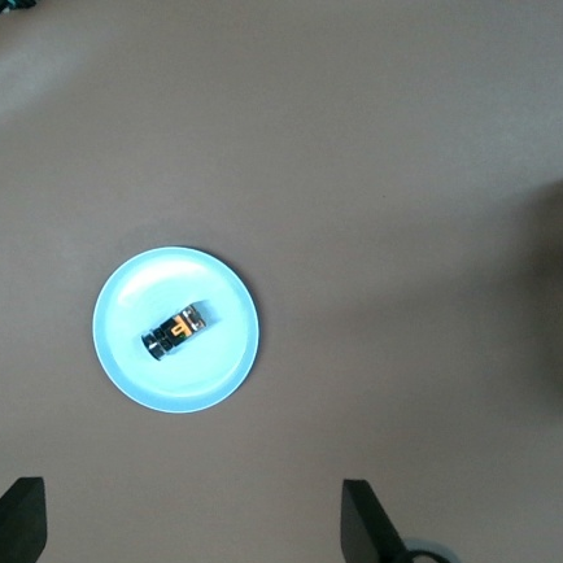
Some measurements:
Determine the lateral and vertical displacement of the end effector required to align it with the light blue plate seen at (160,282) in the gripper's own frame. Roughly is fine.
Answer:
Left by 6 centimeters, then up by 7 centimeters
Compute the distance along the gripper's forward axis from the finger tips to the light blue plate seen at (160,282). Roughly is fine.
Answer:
40 centimeters
